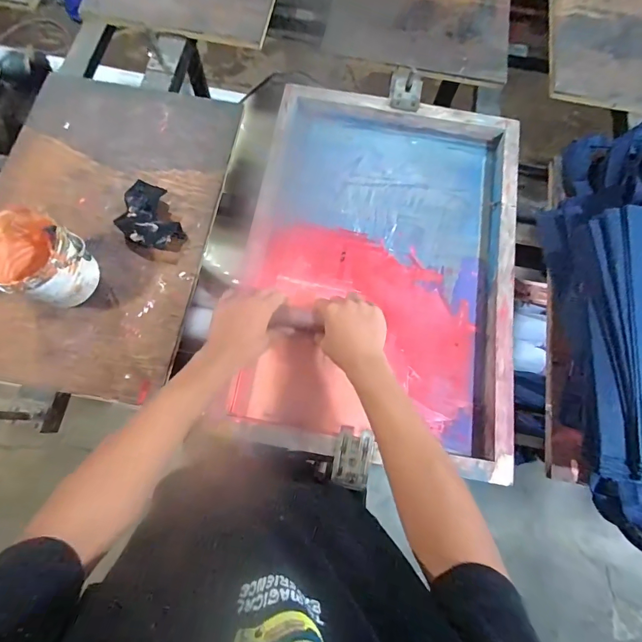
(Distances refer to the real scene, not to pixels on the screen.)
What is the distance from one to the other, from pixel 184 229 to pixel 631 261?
720 mm

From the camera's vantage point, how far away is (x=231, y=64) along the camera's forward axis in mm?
1963

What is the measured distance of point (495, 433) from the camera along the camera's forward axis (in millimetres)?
560

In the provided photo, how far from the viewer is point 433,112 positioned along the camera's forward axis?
0.738m

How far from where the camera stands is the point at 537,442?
5.045ft

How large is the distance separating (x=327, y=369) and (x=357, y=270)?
7.40 inches

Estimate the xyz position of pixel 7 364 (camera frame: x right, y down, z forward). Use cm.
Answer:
(-49.7, 6.8, 59.5)

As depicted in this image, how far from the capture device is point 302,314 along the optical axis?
0.510 meters

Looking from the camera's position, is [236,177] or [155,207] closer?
[155,207]

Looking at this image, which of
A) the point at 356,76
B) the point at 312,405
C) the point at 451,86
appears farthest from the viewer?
the point at 356,76

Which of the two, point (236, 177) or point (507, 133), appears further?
point (236, 177)

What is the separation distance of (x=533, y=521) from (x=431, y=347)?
1527 mm

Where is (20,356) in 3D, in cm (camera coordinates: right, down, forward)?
(-48.0, 5.6, 60.0)

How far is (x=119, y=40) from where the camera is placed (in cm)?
204.6

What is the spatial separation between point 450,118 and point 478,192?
0.539 feet

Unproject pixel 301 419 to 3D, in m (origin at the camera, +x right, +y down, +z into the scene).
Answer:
(-0.031, 0.152, 0.581)

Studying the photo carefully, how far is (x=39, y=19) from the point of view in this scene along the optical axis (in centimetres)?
196.0

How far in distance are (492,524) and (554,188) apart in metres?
1.531

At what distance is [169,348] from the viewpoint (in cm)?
62.2

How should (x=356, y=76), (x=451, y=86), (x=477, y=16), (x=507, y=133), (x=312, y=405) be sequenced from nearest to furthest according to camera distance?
1. (x=312, y=405)
2. (x=507, y=133)
3. (x=477, y=16)
4. (x=451, y=86)
5. (x=356, y=76)

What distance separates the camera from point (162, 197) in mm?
679

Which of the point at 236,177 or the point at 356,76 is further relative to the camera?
the point at 356,76

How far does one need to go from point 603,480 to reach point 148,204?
2.736 feet
